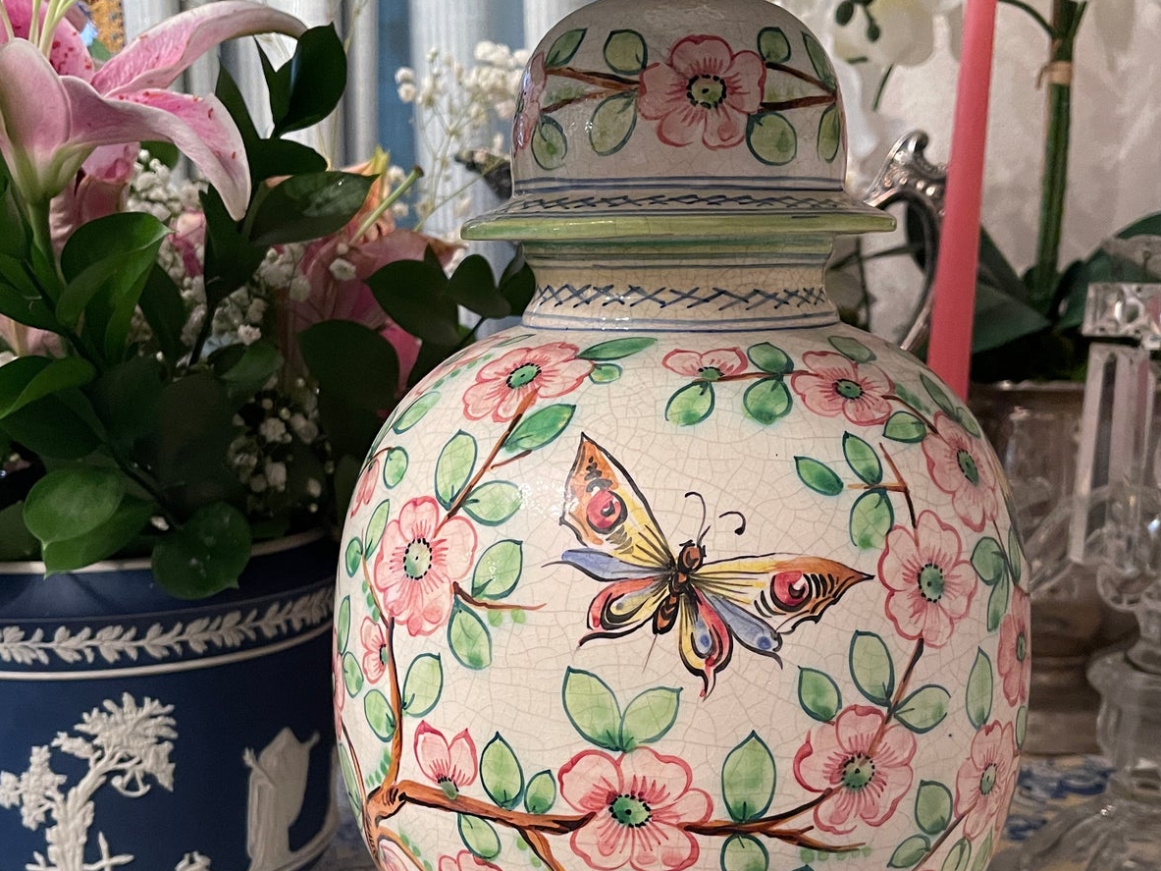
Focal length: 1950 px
The distance from the camera to the ginger jar lid comes out to 58.1 cm.
Of the two, the pink candle and point [551, 487], the farther is the pink candle.
The camera is separated from point [534, 469] by 56.4 cm.
